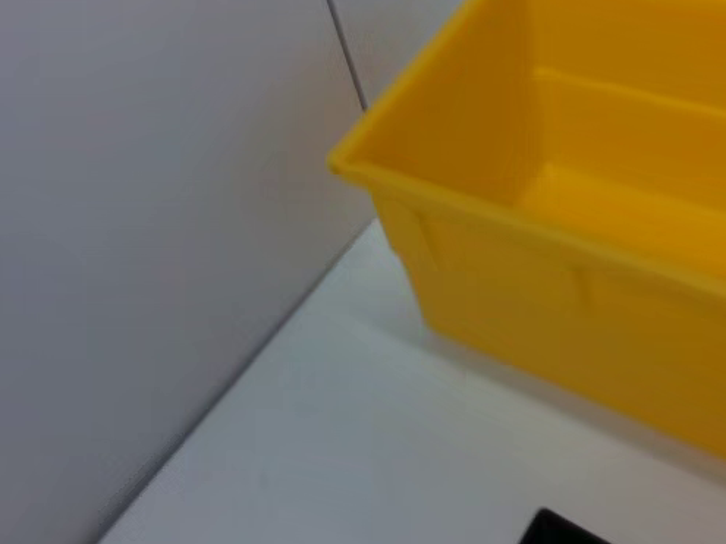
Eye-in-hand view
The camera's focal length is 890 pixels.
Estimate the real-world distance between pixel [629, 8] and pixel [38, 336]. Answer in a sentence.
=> They're about 26.5cm apart.
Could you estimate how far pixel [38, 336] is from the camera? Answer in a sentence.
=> It's roughly 32.7cm from the lens.
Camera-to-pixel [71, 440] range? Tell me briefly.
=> 35.8cm.
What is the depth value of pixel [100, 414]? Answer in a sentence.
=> The depth is 36.5cm.
